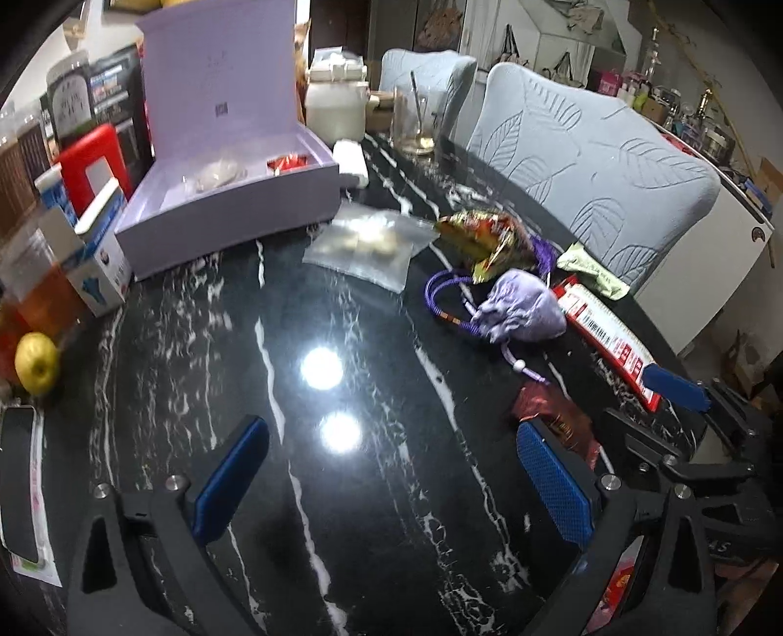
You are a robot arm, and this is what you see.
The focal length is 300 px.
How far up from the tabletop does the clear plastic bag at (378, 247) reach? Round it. It stands 4 centimetres high.
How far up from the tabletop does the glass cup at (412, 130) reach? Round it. Its top is 10 centimetres up.
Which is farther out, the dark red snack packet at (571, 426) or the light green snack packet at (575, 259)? The light green snack packet is further away.
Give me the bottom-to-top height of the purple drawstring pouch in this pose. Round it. Its top is 4 centimetres up.
